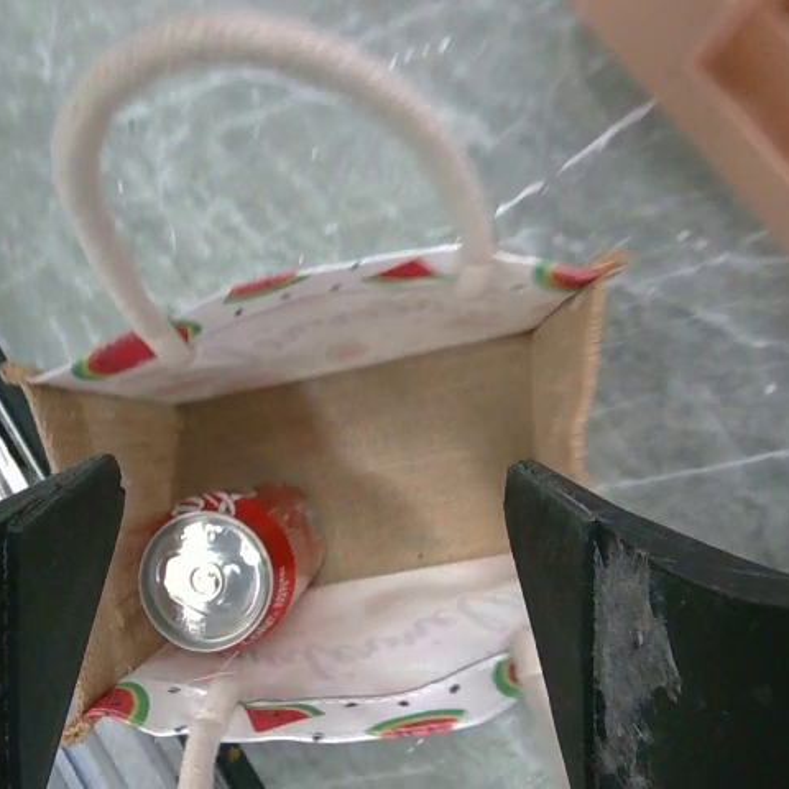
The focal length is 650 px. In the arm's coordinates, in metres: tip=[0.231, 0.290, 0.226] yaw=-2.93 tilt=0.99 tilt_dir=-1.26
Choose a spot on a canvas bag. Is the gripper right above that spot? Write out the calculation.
Canvas bag: pixel (385, 382)
Where the gripper would land: (387, 458)
Error right in the image ≈ -0.001 m
Error up in the image ≈ 0.042 m
Image right, in the arm's axes = (cos(yaw), sin(yaw)) = (cos(-2.93), sin(-2.93)) = (-0.978, -0.210)
Image up, in the arm's axes = (-sin(yaw), cos(yaw)) = (0.210, -0.978)
Move = error right × image right + error up × image up = -0.001 × (-0.978, -0.210) + 0.042 × (0.210, -0.978) = (0.010, -0.041) m
Target = tip + move = (0.231, 0.290) + (0.010, -0.041) = (0.241, 0.249) m
Distance to move = √(0.010² + (-0.041)²) = 0.042 m
Lined up (within 0.02 m)? 0.042 ≥ 0.02, so no
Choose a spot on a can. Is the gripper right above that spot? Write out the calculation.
Can: pixel (232, 558)
Where the gripper would land: (387, 458)
Error right in the image ≈ -0.051 m
Error up in the image ≈ -0.038 m
Image right, in the arm's axes = (cos(yaw), sin(yaw)) = (cos(-2.93), sin(-2.93)) = (-0.978, -0.210)
Image up, in the arm's axes = (-sin(yaw), cos(yaw)) = (0.210, -0.978)
Move = error right × image right + error up × image up = -0.051 × (-0.978, -0.210) + (-0.038) × (0.210, -0.978) = (0.042, 0.048) m
Target = tip + move = (0.231, 0.290) + (0.042, 0.048) = (0.273, 0.338) m
Distance to move = √(0.042² + 0.048²) = 0.064 m
Lined up (within 0.02 m)? 0.064 ≥ 0.02, so no
